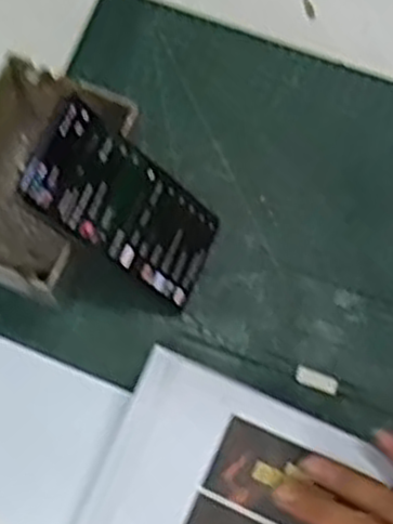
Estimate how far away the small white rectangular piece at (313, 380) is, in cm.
56.8
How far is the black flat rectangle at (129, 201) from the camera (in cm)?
53.1
